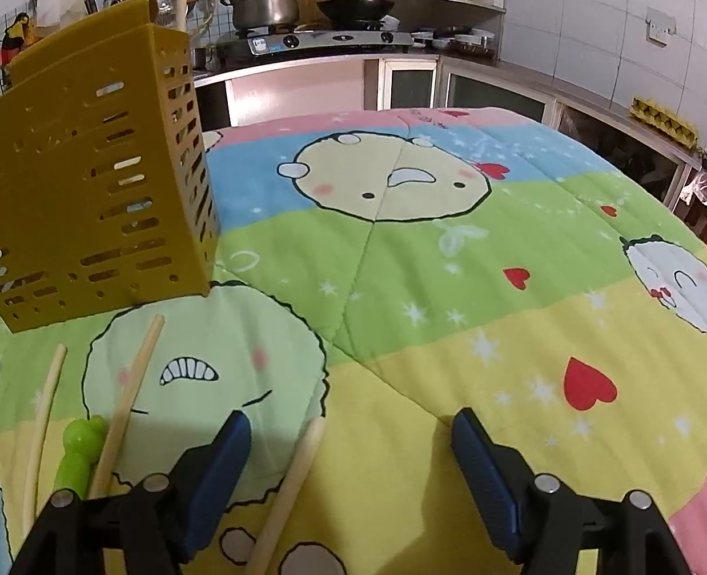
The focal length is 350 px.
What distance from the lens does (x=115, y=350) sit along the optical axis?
0.137 metres

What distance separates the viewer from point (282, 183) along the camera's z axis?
24.4 centimetres

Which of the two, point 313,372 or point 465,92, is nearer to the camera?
point 313,372

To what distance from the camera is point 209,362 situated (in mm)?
136

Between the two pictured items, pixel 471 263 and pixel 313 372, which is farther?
pixel 471 263

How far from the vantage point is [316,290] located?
16.6 cm

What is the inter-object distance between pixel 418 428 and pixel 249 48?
1.177m

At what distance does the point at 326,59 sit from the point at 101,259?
113.9 centimetres

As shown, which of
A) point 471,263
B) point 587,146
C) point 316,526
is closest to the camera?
point 316,526

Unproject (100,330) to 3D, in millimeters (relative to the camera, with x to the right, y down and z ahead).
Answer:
(-130, 19, 146)

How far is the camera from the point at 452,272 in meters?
0.169

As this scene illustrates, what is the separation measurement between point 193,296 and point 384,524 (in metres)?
0.136

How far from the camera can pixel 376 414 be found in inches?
4.75

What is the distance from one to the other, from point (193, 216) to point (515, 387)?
161 millimetres

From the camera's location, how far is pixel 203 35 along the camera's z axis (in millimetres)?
1097

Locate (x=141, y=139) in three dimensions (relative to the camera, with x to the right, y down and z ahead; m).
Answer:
(-0.085, -0.062, 0.115)

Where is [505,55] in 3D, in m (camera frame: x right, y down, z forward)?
(0.816, -1.285, 1.481)

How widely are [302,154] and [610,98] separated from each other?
1.737 meters

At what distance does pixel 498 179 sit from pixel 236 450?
24.9cm

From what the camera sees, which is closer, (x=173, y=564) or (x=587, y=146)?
(x=173, y=564)

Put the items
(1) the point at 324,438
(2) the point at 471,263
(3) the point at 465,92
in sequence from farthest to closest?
(3) the point at 465,92, (2) the point at 471,263, (1) the point at 324,438

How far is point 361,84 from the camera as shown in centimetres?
120.9

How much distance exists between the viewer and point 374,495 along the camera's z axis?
0.098m
